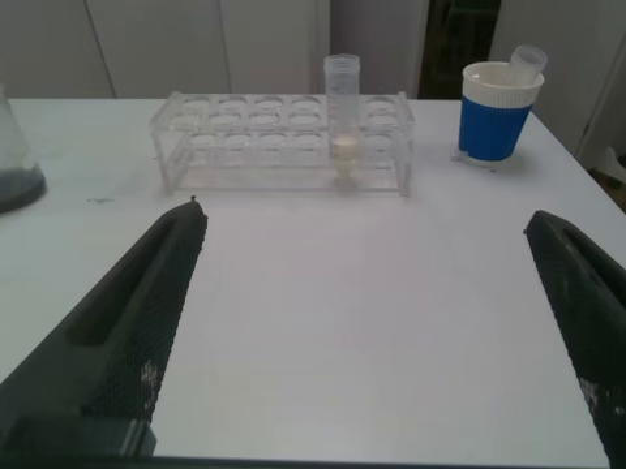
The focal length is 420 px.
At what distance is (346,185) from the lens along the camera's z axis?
16.50 inches

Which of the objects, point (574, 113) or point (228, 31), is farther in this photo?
point (574, 113)

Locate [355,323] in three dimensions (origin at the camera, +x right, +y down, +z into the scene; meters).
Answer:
(0.030, 0.062, 0.292)

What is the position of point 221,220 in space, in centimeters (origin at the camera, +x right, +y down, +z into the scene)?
(-8.3, -1.2, 38.7)

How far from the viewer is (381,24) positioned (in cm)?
114.6

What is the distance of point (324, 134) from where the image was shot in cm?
39.8

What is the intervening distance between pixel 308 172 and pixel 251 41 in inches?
36.67

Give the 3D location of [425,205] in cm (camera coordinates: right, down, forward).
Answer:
(10.7, -2.8, 39.8)

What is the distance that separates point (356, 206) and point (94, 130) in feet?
1.188

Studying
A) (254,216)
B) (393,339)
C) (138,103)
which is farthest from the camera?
(138,103)

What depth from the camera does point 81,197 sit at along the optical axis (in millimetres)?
426

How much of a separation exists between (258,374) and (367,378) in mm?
67

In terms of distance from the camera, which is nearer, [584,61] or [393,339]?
[393,339]

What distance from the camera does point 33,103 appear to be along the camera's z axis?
60.8cm

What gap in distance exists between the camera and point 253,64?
124.2 cm

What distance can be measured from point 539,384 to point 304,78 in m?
1.004

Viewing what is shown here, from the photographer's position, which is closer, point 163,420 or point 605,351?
point 605,351

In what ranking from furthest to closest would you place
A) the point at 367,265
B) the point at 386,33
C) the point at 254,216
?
the point at 386,33, the point at 254,216, the point at 367,265

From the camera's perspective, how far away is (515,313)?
0.295 meters

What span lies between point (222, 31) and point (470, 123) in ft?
3.544

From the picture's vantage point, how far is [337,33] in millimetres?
1204

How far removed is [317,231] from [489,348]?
169 millimetres

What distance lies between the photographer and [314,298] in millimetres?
310
